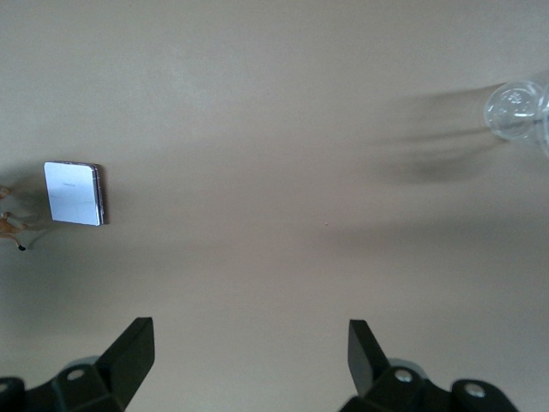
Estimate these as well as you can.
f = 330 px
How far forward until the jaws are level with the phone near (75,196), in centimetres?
30.1 cm
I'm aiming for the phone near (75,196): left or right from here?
left
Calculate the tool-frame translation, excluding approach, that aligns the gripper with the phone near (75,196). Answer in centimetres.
26.5 cm left / 4.0 cm up
